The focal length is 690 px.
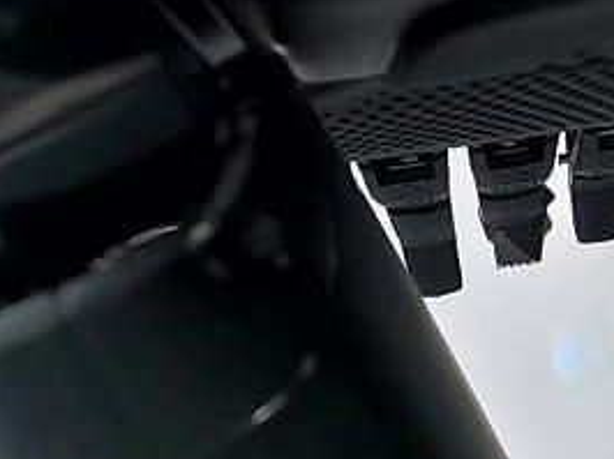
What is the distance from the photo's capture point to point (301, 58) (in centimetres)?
6.8

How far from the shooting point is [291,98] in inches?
2.51

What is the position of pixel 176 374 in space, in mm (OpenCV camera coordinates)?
(-10, 11, 55)

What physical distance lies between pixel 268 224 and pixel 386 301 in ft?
0.047

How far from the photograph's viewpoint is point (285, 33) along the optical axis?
0.213 ft

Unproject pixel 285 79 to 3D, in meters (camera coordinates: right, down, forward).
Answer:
(-0.002, -0.013, 0.064)

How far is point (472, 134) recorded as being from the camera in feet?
0.335

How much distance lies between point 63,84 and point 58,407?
0.024 metres

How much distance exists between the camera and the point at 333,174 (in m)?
0.064

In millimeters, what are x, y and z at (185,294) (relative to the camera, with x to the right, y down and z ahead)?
(-9, 5, 55)

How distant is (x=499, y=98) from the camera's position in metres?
0.088

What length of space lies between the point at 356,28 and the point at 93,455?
42mm

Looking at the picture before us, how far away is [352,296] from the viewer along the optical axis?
61 millimetres

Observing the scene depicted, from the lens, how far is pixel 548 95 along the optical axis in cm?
8.8

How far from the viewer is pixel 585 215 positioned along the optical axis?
0.562 ft
